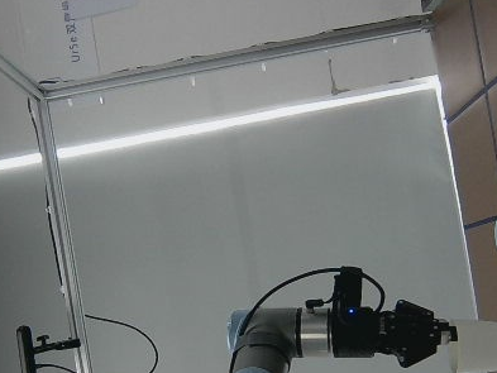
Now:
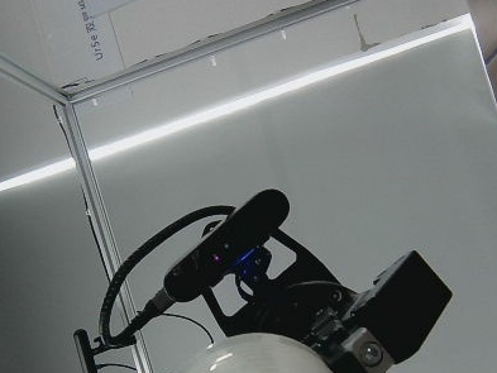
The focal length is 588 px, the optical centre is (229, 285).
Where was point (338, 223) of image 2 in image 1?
[291, 254]
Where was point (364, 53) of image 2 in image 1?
[334, 97]
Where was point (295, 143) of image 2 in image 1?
[259, 172]
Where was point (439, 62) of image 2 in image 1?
[403, 115]
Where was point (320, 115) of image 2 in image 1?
[286, 149]
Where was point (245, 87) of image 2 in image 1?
[218, 111]
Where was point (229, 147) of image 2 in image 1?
[195, 166]
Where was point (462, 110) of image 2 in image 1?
[419, 164]
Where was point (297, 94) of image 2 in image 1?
[267, 125]
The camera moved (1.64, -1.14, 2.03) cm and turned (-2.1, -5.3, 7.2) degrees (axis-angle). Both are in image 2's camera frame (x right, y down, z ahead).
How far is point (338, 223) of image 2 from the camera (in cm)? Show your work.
Match in image 1: (291, 254)
Lens distortion: small
With the camera's turn undone = (291, 254) rotated by (2.1, 5.3, -7.2) degrees = (341, 221)
Shift in x = 341 − 338 = 3 px, too small to triangulate
Depth ≈ 247.4 cm
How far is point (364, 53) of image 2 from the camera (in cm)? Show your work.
Match in image 1: (334, 97)
Lens distortion: small
With the camera's turn undone = (334, 97) rotated by (2.1, 5.3, -7.2) degrees = (366, 53)
Shift in x = 366 − 364 = 2 px, too small to triangulate
Depth ≈ 239.0 cm
